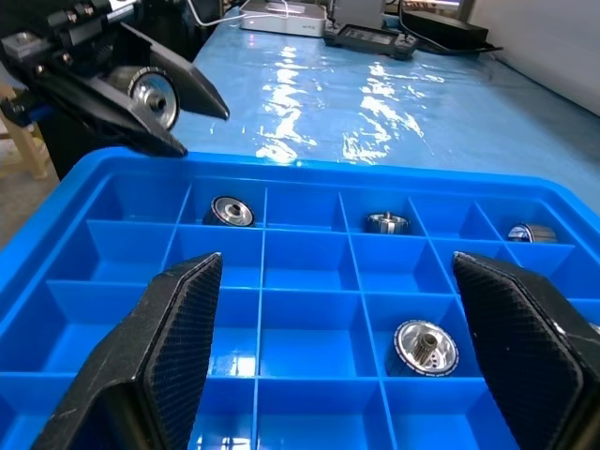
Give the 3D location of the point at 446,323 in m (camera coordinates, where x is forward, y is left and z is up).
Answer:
(0.214, -0.088, -0.057)

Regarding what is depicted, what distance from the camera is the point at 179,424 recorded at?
2.69 inches

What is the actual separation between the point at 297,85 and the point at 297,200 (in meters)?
0.38

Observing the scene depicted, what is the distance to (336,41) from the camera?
2.745ft

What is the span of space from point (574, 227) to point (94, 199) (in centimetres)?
33.3

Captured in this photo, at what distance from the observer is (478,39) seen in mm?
896

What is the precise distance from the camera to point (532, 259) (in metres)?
0.26

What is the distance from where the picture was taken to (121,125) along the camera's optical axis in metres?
0.18

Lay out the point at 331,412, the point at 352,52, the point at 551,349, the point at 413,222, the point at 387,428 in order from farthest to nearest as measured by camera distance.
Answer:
1. the point at 352,52
2. the point at 413,222
3. the point at 331,412
4. the point at 387,428
5. the point at 551,349

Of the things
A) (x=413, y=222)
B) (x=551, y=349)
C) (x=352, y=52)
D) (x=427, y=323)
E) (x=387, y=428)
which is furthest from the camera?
(x=352, y=52)

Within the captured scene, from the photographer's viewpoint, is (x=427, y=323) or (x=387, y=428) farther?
(x=427, y=323)

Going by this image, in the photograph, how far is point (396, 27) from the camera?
3.134ft

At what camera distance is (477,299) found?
3.55 inches

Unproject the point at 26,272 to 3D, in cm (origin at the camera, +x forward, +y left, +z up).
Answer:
(17.8, 13.0, -2.3)

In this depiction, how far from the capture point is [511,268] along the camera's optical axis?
83 millimetres

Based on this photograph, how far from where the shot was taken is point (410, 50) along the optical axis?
2.640ft

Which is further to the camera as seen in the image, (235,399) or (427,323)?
(427,323)

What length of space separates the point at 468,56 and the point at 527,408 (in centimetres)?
100.1

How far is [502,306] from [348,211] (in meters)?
0.21

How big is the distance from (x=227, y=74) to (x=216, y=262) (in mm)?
581

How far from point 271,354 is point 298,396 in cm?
4.1

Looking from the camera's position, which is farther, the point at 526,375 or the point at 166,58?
the point at 166,58

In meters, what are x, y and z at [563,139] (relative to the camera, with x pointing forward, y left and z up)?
(0.536, -0.391, 0.125)
